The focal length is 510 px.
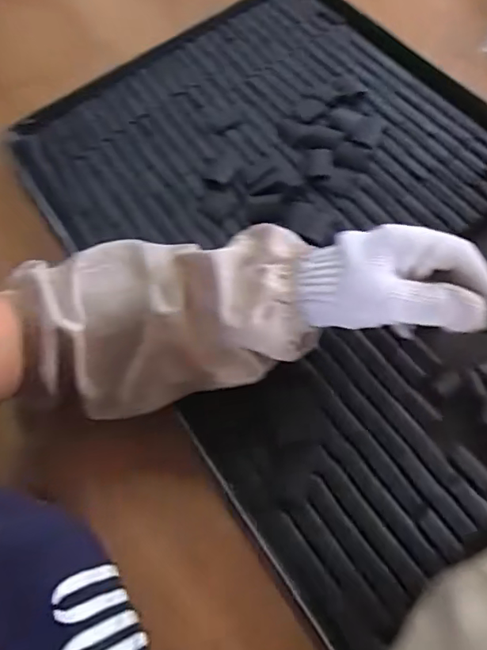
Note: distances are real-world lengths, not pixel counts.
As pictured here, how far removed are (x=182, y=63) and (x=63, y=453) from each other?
1.318ft

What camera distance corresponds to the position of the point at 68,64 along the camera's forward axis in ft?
2.031

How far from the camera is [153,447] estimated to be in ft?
1.394

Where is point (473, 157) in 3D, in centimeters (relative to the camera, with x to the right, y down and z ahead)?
(21.9, -15.8, 43.6)

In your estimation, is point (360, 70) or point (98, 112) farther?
point (98, 112)

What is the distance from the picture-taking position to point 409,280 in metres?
0.312

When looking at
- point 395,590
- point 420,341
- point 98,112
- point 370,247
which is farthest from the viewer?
point 98,112

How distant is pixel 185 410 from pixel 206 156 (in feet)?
0.790

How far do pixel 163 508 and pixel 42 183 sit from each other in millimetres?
325

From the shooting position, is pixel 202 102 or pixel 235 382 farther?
pixel 202 102

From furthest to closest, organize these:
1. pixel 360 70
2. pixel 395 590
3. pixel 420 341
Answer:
1. pixel 360 70
2. pixel 420 341
3. pixel 395 590

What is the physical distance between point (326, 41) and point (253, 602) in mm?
518

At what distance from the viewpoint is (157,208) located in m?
0.501

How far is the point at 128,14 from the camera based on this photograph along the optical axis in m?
0.632

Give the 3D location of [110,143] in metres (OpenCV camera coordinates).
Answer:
(-0.130, -0.188, 0.534)

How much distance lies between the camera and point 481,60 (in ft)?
1.582

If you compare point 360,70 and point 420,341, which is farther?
point 360,70

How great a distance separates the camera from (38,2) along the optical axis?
666mm

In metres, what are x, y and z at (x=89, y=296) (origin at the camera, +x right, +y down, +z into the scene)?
(-0.102, -0.025, 0.392)

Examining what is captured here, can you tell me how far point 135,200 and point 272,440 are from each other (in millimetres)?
264

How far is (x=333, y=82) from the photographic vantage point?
0.497m

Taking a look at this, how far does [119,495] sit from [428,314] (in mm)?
262

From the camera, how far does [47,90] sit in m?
0.620
